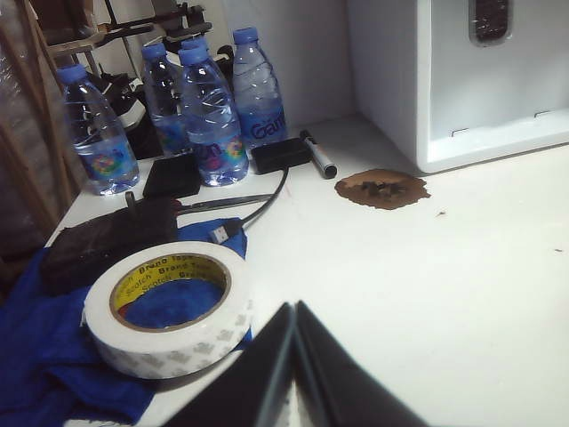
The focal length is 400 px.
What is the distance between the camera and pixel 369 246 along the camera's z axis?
0.368 metres

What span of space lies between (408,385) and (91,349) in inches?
8.38

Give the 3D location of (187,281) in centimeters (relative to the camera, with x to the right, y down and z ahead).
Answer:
(-8.4, 5.4, 32.8)

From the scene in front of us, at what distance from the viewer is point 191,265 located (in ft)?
1.086

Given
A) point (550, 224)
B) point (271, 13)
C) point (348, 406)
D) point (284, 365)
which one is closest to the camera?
point (348, 406)

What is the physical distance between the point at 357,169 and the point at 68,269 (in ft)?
1.082

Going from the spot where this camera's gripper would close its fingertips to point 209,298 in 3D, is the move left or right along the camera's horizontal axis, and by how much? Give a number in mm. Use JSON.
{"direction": "left", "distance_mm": 49}

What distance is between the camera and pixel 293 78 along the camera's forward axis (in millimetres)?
632

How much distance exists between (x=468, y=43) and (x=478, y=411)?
0.339m

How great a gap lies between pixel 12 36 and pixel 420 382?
1875mm

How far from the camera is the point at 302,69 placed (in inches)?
24.62

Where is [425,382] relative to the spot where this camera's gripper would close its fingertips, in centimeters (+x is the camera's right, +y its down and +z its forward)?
(9.4, 5.9, 13.6)

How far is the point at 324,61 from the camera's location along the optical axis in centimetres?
62.1

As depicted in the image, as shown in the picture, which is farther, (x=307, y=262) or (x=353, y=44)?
(x=353, y=44)

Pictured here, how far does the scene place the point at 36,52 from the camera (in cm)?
159.3

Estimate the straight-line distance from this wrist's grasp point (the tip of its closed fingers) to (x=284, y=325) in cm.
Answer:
1.5

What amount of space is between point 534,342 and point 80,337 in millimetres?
307

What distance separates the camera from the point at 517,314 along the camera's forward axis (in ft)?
0.911

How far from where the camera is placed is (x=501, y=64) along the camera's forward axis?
428mm

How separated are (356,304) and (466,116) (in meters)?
0.283

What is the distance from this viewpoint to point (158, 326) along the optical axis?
11.08 inches

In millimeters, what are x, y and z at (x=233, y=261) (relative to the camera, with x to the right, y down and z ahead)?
(-46, 37, 321)

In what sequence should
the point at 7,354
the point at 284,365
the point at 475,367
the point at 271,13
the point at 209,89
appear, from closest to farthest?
the point at 284,365, the point at 475,367, the point at 7,354, the point at 209,89, the point at 271,13

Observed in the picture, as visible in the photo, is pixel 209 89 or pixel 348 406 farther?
pixel 209 89

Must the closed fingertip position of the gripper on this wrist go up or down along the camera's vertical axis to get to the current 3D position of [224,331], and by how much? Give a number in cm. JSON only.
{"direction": "down", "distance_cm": 3.3}

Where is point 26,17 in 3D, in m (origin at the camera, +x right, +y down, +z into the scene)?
(-1.013, -0.759, 1.534)

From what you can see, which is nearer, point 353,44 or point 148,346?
point 148,346
